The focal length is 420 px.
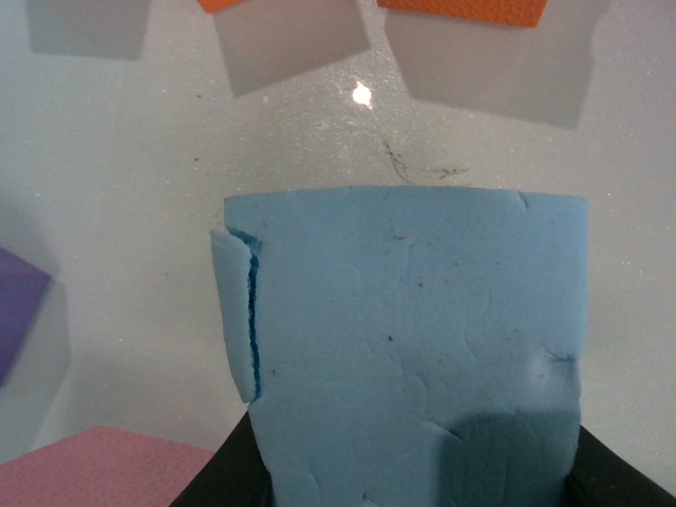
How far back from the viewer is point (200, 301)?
17.4cm

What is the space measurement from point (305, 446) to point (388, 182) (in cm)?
11.6

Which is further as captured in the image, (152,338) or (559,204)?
(152,338)

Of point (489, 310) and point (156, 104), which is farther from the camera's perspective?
point (156, 104)

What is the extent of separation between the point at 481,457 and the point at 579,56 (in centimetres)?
15.2

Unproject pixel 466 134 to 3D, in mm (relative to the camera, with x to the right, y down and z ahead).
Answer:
(48, -47, 158)

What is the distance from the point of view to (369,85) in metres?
0.166

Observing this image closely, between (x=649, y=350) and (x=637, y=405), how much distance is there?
0.063 ft

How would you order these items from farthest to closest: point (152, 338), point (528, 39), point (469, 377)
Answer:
point (152, 338) → point (528, 39) → point (469, 377)

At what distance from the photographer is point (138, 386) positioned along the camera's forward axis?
0.176 meters

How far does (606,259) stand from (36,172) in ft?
0.800

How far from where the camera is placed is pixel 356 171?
6.49 inches

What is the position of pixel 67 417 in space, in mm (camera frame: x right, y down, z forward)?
(-119, 70, 182)

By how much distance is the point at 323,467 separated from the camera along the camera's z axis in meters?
0.063

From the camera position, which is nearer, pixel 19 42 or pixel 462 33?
pixel 462 33

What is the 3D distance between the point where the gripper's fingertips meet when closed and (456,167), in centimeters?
8.8

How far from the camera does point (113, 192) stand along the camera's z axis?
0.186 meters

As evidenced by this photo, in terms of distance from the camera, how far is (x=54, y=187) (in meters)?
0.192

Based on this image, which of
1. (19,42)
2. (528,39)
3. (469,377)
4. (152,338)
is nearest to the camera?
(469,377)

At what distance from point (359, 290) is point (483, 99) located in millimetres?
125

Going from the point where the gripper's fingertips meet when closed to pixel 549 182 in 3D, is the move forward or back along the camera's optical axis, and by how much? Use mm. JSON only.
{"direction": "forward", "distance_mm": 50}

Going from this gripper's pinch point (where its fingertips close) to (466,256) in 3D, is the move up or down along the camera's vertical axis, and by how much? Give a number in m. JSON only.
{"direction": "up", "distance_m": 0.023}

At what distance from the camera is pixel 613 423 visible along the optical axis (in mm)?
144

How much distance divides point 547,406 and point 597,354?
0.341ft

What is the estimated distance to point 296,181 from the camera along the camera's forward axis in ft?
0.557

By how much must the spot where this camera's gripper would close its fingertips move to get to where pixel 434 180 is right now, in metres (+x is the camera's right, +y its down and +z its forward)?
(0.028, -0.052, 0.058)

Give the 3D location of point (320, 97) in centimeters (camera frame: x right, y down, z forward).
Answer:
(-0.7, -6.5, 17.0)
